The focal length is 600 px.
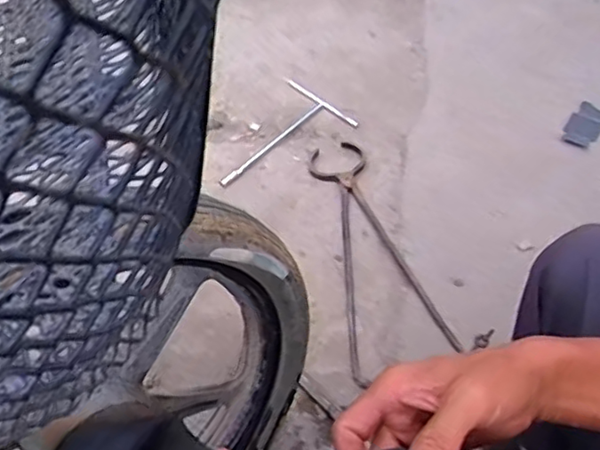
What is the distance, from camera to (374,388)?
38.9cm

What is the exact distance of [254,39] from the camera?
1345 mm

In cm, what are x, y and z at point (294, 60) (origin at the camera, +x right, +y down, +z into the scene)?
(-1.2, -36.4, 133.1)

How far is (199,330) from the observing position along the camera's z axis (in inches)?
38.00

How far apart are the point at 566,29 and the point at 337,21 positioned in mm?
491

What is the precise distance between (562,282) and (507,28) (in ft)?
3.231

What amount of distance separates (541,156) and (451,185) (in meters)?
0.176

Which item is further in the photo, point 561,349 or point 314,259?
point 314,259

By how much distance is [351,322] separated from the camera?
3.169ft

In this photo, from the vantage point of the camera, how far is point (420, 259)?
100.2 cm

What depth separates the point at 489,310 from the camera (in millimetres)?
939

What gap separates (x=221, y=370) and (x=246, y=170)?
38.3 centimetres

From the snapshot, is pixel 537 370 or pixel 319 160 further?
pixel 319 160

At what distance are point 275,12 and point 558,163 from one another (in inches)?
28.25

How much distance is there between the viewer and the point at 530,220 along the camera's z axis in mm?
1033

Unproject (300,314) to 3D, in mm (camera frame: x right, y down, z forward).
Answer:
(1, 105, 708)

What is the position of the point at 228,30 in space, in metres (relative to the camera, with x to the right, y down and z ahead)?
(-0.158, -0.432, 1.338)

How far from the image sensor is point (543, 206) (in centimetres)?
104.5

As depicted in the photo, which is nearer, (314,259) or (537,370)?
(537,370)

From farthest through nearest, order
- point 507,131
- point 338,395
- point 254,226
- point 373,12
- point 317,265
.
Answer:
1. point 373,12
2. point 507,131
3. point 317,265
4. point 338,395
5. point 254,226

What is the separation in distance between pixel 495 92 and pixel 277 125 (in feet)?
1.412

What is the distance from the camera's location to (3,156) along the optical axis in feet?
0.766

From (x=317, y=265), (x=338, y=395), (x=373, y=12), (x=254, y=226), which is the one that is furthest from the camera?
(x=373, y=12)
